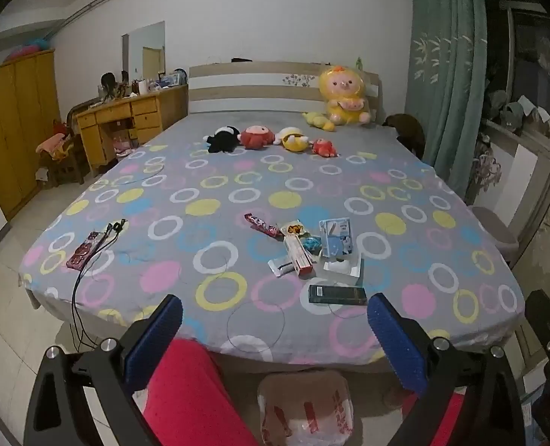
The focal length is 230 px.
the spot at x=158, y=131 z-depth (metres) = 1.689
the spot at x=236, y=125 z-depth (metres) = 1.535
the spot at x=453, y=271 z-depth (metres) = 0.497
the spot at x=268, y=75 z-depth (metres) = 1.750
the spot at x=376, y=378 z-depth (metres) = 0.651
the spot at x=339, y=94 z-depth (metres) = 1.558
